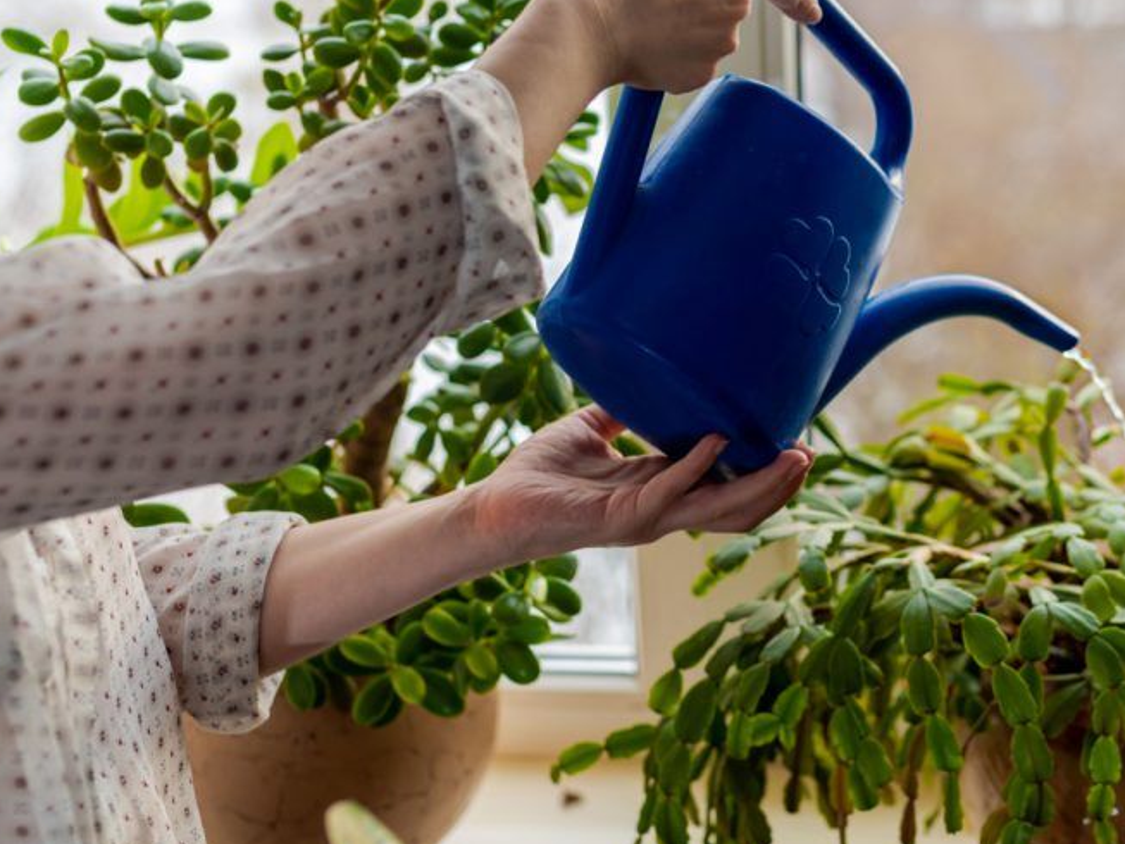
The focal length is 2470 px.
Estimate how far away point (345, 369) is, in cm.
110.0
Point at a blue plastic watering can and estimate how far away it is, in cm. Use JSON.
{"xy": [750, 260], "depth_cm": 119.0}
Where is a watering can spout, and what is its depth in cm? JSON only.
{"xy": [936, 309], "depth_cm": 131.7}
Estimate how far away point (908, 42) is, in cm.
184.6
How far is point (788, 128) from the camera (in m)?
1.199
